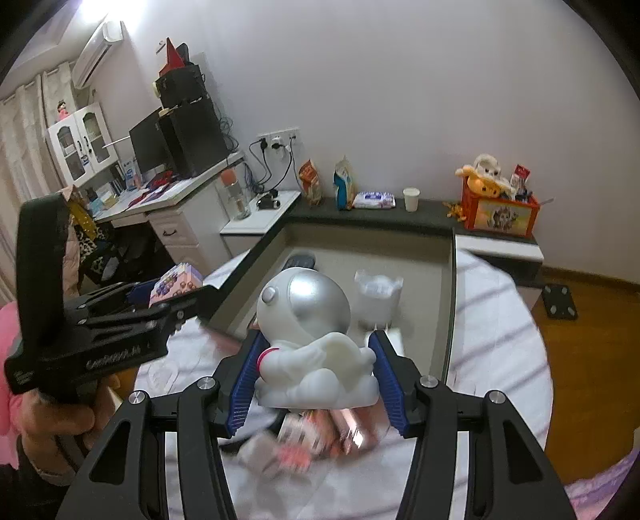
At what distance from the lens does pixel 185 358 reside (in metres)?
0.30

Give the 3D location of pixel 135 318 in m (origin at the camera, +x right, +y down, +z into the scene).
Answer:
(-0.106, 0.026, 0.115)

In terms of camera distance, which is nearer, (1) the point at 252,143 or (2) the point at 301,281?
(2) the point at 301,281

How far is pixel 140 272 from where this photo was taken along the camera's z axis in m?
1.40

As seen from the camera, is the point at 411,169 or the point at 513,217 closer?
the point at 513,217

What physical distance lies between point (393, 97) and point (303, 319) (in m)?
1.10

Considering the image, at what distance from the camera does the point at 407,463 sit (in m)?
0.16

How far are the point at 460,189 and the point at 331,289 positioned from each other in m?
1.17

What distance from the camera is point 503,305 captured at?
25.2cm

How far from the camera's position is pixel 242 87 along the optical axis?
0.95 meters

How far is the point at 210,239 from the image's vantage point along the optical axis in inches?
44.08

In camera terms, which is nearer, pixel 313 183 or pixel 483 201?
pixel 483 201

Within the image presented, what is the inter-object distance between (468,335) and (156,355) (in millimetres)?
296

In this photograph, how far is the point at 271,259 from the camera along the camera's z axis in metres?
0.40

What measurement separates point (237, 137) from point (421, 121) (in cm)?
95.9

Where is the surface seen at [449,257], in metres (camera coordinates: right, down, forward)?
(0.193, -0.025, 0.318)

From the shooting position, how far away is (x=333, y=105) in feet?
3.02
